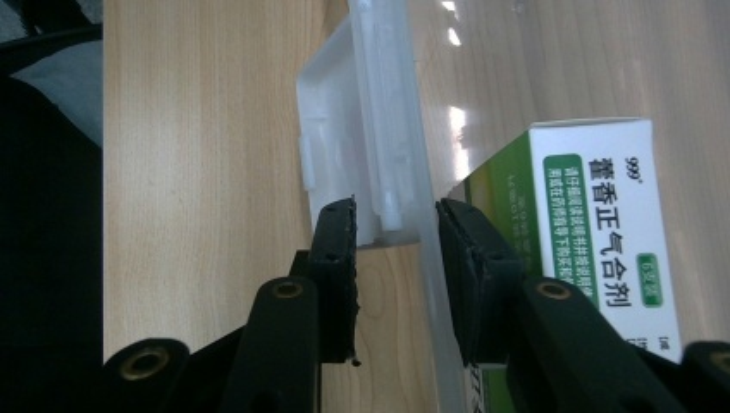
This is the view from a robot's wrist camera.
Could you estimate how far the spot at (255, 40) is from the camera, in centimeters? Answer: approx. 19.7 cm
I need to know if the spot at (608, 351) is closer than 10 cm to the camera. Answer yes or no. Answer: yes
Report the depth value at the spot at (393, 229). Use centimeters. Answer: approx. 8.4 cm
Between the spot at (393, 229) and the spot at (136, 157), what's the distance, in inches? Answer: approx. 6.5 in
